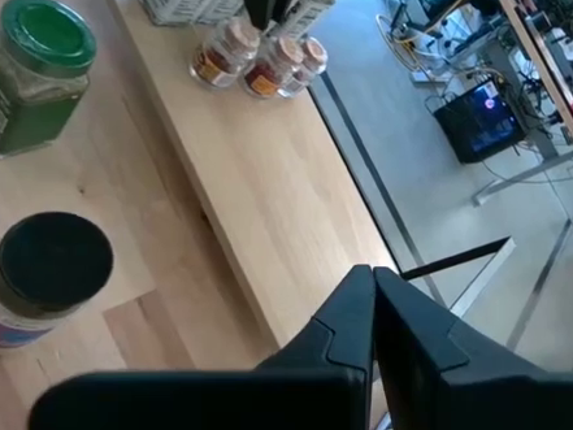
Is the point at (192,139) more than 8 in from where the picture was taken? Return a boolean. true
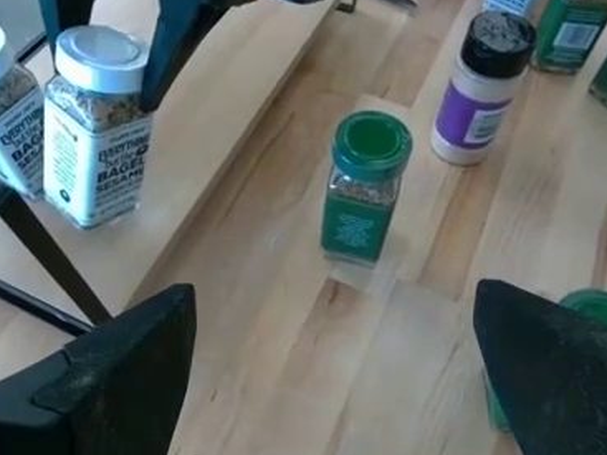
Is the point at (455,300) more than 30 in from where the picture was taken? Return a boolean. false
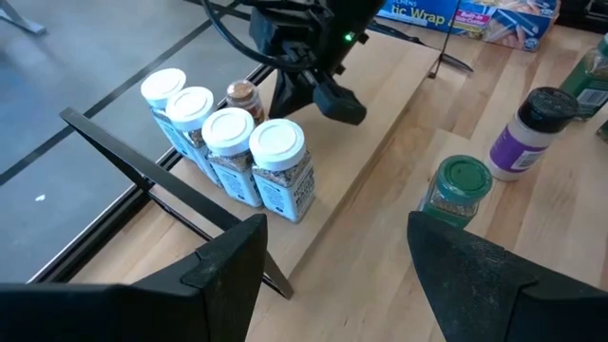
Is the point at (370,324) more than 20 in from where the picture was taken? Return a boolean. false
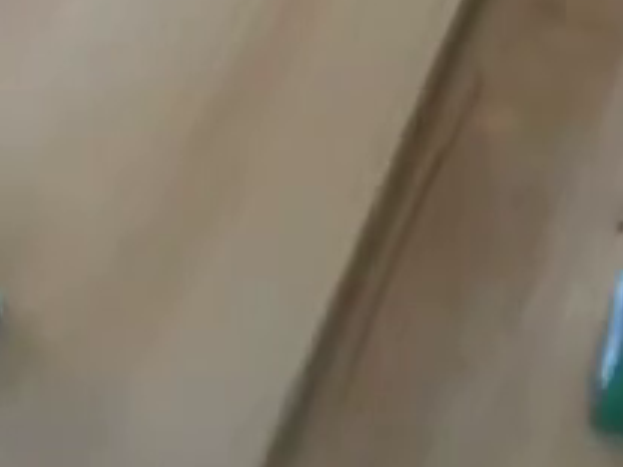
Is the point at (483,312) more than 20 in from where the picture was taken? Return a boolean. false
